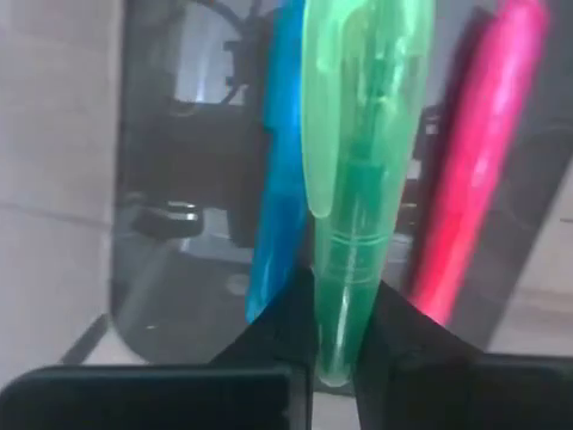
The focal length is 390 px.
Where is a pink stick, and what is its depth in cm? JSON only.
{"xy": [472, 155], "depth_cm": 9.4}
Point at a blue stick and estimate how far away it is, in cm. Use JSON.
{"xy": [277, 167], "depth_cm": 9.3}
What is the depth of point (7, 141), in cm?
10.6
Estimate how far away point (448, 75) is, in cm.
9.8
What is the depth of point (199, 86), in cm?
9.9
